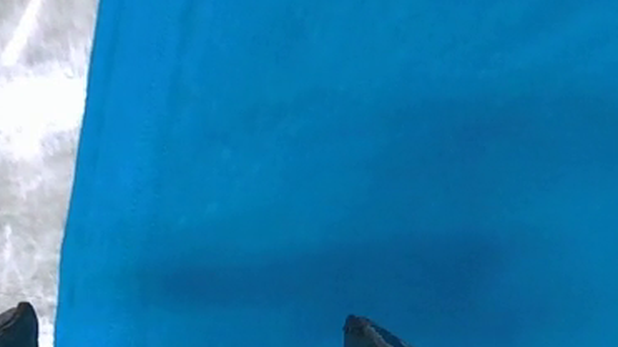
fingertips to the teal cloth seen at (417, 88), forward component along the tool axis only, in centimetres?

7.4 centimetres

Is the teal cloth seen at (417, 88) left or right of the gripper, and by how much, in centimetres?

right: 6.4 centimetres

